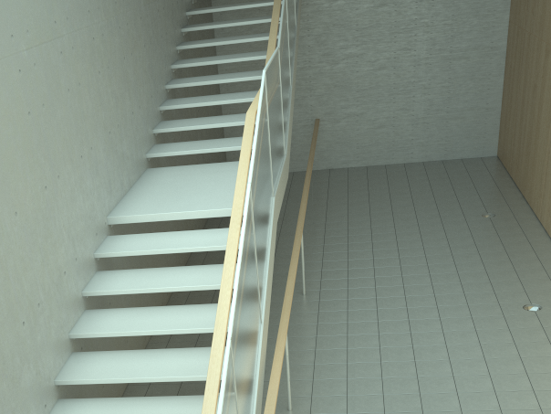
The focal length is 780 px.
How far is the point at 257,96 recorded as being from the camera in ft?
25.4

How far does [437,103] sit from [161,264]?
690cm

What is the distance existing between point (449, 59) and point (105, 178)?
27.4 feet

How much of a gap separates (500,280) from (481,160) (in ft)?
18.0

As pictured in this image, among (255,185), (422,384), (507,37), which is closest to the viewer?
(255,185)

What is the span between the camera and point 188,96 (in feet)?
38.8

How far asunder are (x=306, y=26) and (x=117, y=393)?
8.70 m

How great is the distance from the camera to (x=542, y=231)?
1080cm

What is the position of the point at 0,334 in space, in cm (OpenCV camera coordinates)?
(-175, 76, 487)

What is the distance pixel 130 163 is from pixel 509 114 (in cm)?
744

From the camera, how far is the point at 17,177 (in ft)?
18.0

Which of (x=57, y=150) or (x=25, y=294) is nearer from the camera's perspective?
(x=25, y=294)

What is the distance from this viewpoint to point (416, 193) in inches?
512

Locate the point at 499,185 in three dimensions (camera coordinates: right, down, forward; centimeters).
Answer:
(343, -24, 1296)

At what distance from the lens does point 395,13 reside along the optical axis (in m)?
14.2

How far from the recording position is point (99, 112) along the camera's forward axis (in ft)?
24.7

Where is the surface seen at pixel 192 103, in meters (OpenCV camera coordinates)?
(-0.99, -1.14, 9.91)

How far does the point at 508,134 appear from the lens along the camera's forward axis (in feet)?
45.0

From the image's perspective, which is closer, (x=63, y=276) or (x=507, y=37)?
(x=63, y=276)

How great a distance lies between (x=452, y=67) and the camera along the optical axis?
14377 mm

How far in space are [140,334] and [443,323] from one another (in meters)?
3.65

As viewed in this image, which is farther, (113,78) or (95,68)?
(113,78)

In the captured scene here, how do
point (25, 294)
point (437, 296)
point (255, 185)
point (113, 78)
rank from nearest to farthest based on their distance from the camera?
point (25, 294) → point (255, 185) → point (113, 78) → point (437, 296)
